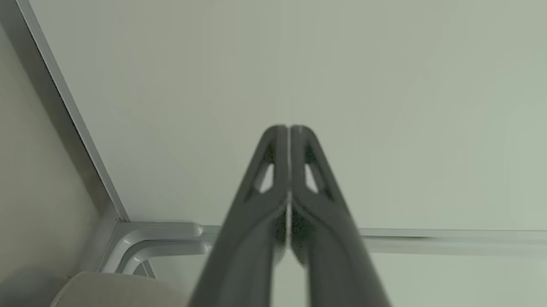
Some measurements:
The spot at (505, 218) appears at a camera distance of 77.3 centimetres.
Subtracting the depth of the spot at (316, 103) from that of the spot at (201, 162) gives 11.7 centimetres.
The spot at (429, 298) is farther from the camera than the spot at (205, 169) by 17.1 centimetres.
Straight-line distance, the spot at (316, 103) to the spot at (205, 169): 25.6 centimetres.
